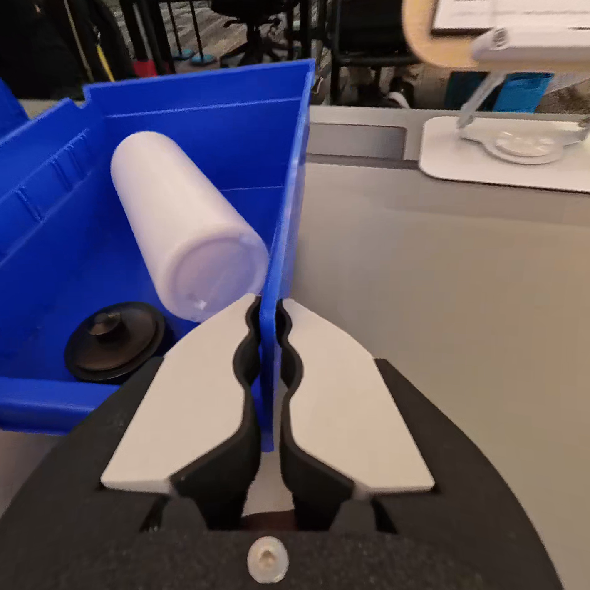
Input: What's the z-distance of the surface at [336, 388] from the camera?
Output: Looks like 3.3 in.
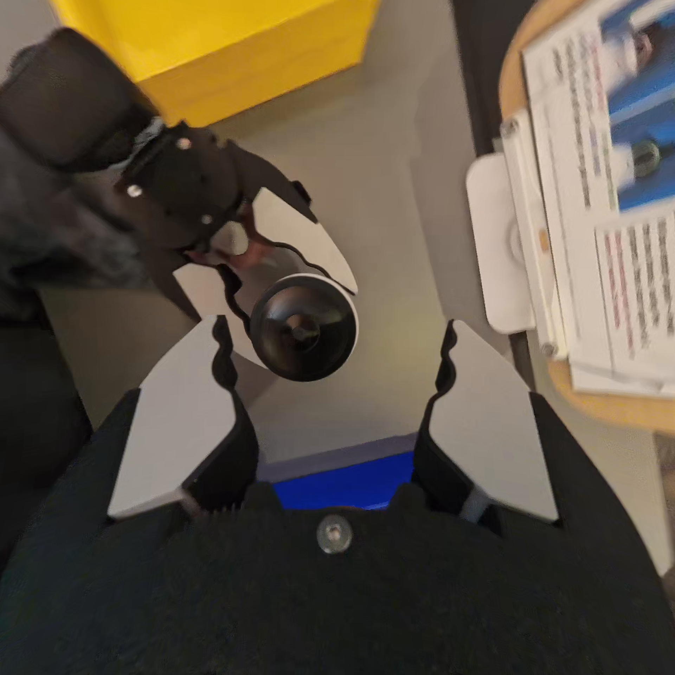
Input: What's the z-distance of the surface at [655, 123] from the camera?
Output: Looks like 7.1 in.
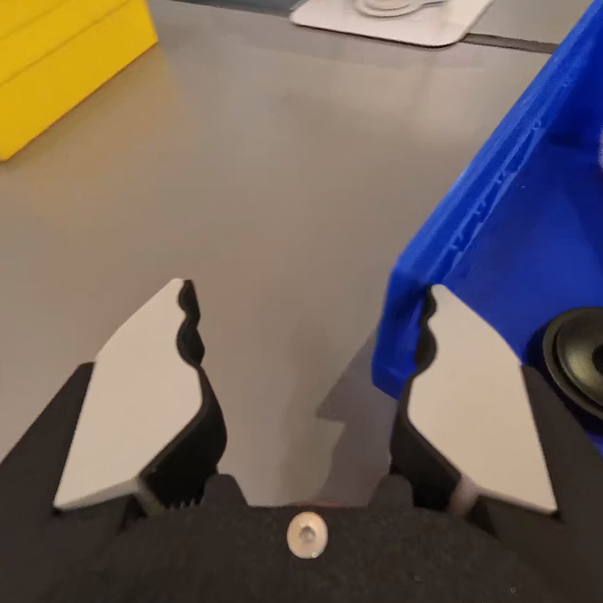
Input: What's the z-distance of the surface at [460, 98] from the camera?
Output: Looks like 12.5 in.
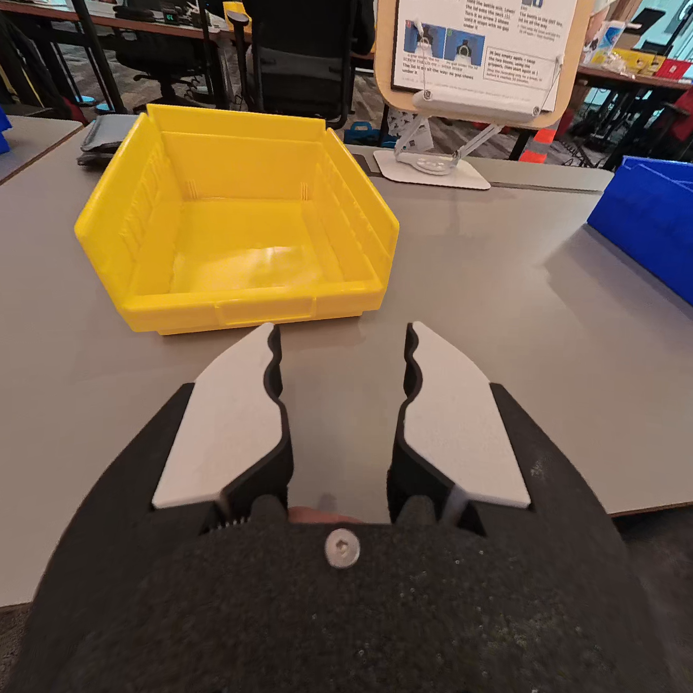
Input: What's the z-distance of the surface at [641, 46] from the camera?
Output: Looks like 145.3 in.
